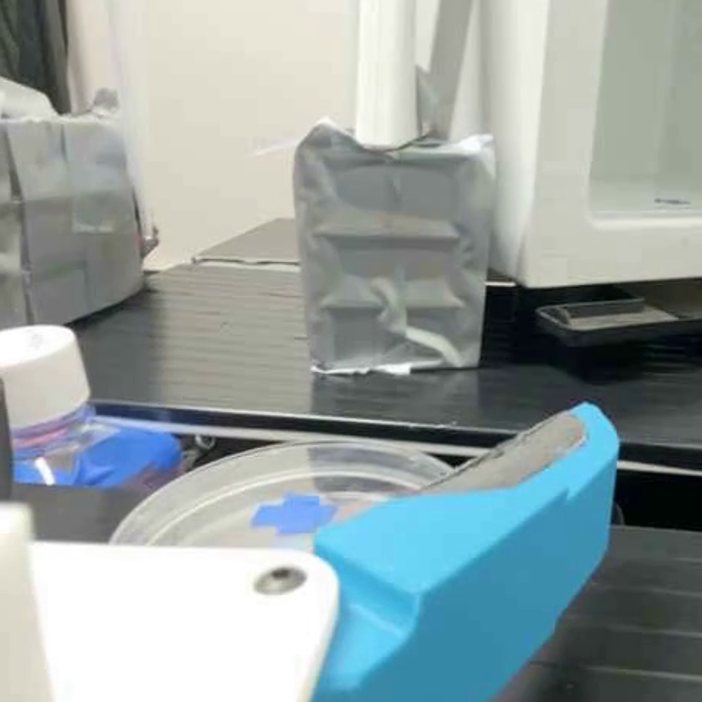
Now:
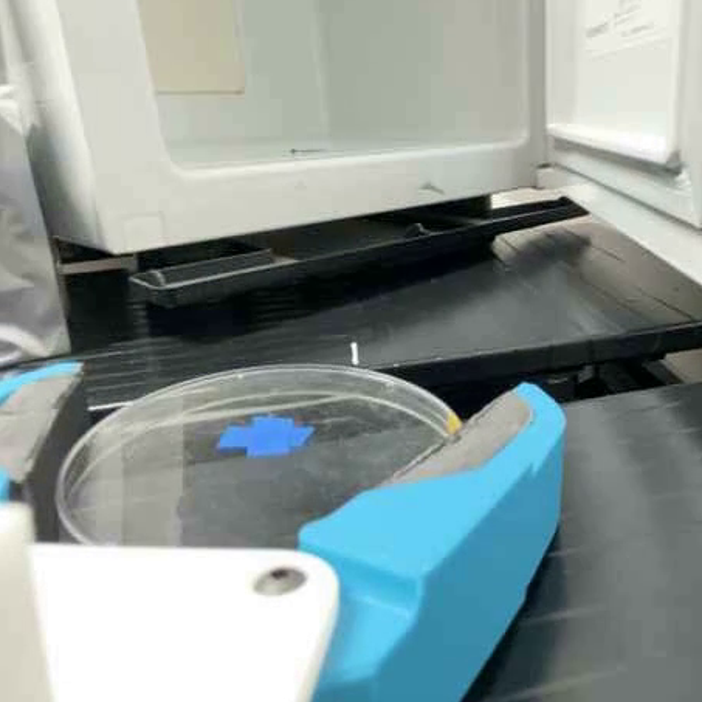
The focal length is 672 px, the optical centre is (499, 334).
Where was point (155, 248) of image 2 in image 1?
[560, 286]
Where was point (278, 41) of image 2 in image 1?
[631, 85]
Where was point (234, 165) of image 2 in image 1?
[631, 216]
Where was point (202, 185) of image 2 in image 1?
[607, 234]
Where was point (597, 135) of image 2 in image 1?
out of view
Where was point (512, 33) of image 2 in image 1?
out of view
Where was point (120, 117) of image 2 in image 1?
[563, 168]
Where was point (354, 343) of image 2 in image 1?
out of view
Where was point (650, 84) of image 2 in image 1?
out of view
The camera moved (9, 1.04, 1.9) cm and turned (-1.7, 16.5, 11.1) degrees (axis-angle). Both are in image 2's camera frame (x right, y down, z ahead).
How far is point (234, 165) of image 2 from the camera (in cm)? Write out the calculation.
Match in image 1: (631, 216)
Lens distortion: small
With the camera's turn undone = (631, 216) rotated by (1.7, -16.5, -11.1) degrees = (410, 192)
Disparity in x = 410 - 234 = 176 px
Pixels from centre = 410 - 499 = -89 px
Depth = (focal length * move right - pixels from centre * move ahead) / disparity = (672 * 9 - (-89) * 1.9) / 176 = (6048 - (-169.1)) / 176 = 6217.1 / 176 = 35.3 cm
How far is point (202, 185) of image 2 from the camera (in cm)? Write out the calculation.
Match in image 1: (607, 234)
Lens distortion: small
With the camera's turn undone = (607, 234) rotated by (1.7, -16.5, -11.1) degrees = (390, 213)
Disparity in x = 390 - 202 = 188 px
Pixels from centre = 390 - 499 = -109 px
Depth = (focal length * move right - pixels from centre * move ahead) / disparity = (672 * 9 - (-109) * 1.9) / 188 = (6048 - (-207.1)) / 188 = 6255.1 / 188 = 33.3 cm
